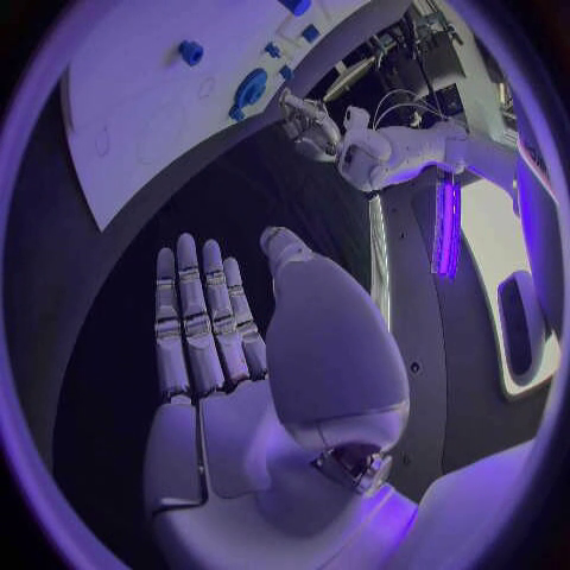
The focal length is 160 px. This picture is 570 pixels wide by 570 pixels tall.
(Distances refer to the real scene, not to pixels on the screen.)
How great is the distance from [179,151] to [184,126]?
0.127 ft

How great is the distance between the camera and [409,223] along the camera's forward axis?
187.0 centimetres

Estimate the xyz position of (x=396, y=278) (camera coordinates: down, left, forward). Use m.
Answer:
(-0.061, -1.508, 1.785)

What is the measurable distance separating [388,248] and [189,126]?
258.9 centimetres

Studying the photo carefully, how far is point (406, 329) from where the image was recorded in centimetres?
142.0

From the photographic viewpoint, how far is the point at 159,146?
0.119 m

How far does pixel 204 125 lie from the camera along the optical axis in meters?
0.168

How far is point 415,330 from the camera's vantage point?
4.383ft

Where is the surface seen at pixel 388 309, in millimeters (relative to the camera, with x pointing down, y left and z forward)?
(249, -1332, 1707)

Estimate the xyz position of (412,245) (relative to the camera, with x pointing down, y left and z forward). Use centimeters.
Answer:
(-42.6, -178.8, 171.9)

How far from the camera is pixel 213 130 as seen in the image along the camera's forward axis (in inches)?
7.78

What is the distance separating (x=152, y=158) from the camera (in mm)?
122

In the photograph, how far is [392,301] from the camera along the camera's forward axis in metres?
1.709

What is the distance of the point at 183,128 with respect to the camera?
135 mm
